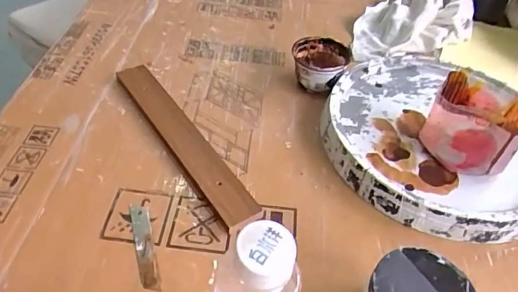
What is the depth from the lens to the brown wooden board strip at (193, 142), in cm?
50.8
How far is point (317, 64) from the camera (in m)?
0.546
